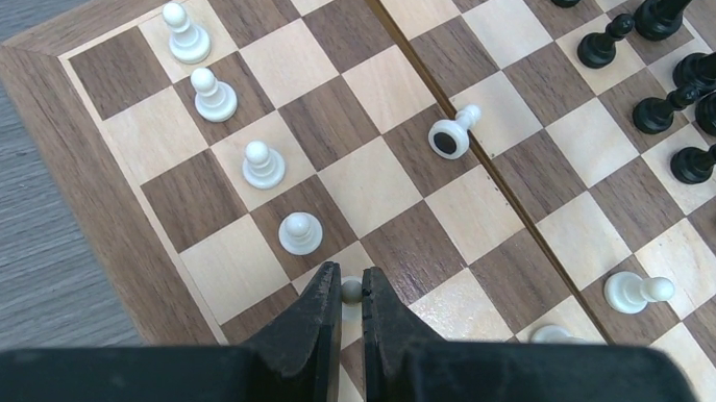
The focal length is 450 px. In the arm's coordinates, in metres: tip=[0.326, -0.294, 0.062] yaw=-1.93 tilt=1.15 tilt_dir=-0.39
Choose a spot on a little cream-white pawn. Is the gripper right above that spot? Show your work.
Little cream-white pawn: at (299, 227)
Where the gripper would land: (345, 286)
Gap right in the image ≈ -0.018 m
Gap up in the image ≈ 0.019 m
Image right, in the arm's axes = (cos(yaw), sin(yaw)) = (cos(-1.93), sin(-1.93)) = (-0.352, -0.936)
Image up, in the arm's axes = (-sin(yaw), cos(yaw)) = (0.936, -0.352)
Move = gap right × image right + gap up × image up = -0.018 × (-0.352, -0.936) + 0.019 × (0.936, -0.352) = (0.024, 0.010) m
Target = tip + move = (0.326, -0.294) + (0.024, 0.010) = (0.350, -0.284) m
Length of the move = √(0.024² + 0.010²) = 0.026 m
Lined up (within 0.02 m)? 0.026 ≥ 0.02, so no
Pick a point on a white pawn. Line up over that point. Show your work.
White pawn: at (217, 97)
Where the gripper would land: (345, 286)
Gap right in the image ≈ -0.050 m
Gap up in the image ≈ 0.068 m
Image right, in the arm's axes = (cos(yaw), sin(yaw)) = (cos(-1.93), sin(-1.93)) = (-0.352, -0.936)
Image up, in the arm's axes = (-sin(yaw), cos(yaw)) = (0.936, -0.352)
Move = gap right × image right + gap up × image up = -0.050 × (-0.352, -0.936) + 0.068 × (0.936, -0.352) = (0.081, 0.023) m
Target = tip + move = (0.326, -0.294) + (0.081, 0.023) = (0.407, -0.271) m
Length of the move = √(0.081² + 0.023²) = 0.084 m
Lined up before moving (within 0.02 m)? 0.084 ≥ 0.02, so no
